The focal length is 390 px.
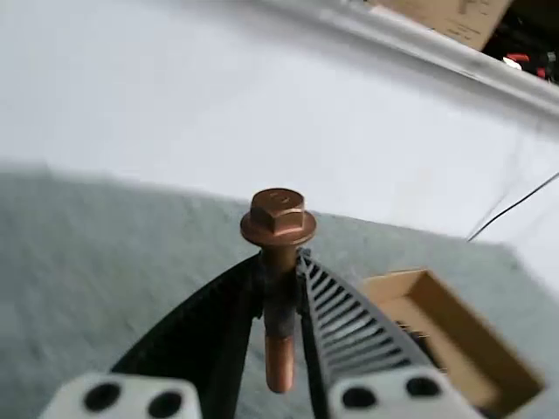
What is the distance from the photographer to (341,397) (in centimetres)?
7.5

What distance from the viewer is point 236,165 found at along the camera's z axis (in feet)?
1.615

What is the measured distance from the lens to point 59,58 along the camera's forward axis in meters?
0.391

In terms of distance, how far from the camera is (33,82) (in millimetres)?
393

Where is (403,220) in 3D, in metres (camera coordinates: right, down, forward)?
(0.212, 0.017, 0.675)

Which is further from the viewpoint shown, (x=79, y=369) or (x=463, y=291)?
(x=463, y=291)

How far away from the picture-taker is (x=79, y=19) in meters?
0.382

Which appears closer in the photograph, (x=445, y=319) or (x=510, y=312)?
(x=445, y=319)

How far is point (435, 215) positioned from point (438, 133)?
164mm

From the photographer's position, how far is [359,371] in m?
0.082

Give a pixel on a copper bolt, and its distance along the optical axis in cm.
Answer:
(277, 262), 11.9 cm

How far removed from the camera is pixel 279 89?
1.497 feet

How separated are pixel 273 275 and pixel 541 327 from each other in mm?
578

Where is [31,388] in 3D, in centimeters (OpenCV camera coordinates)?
(-14.9, 10.7, 23.5)

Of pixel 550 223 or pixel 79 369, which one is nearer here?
pixel 79 369

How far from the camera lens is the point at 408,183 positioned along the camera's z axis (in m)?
0.630

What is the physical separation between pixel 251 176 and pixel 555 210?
678mm

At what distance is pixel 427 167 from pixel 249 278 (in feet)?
1.864
